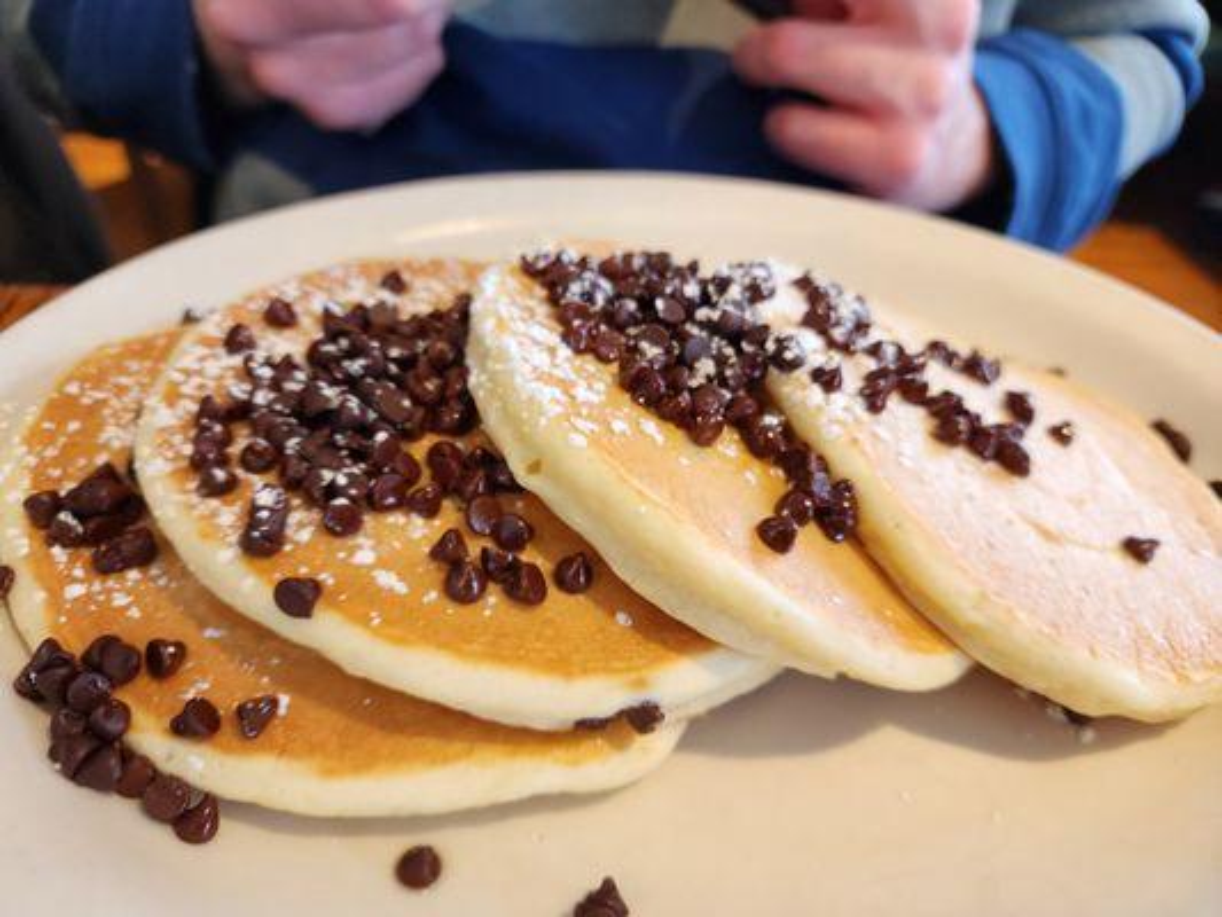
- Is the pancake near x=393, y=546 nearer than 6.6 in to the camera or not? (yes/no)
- No.
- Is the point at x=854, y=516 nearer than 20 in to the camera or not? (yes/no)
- Yes.
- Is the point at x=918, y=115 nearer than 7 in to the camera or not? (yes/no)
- No.
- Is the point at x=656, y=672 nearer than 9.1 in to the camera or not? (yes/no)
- No.
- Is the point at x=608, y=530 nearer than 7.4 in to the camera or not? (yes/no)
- No.
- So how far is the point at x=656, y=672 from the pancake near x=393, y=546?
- 53 mm.
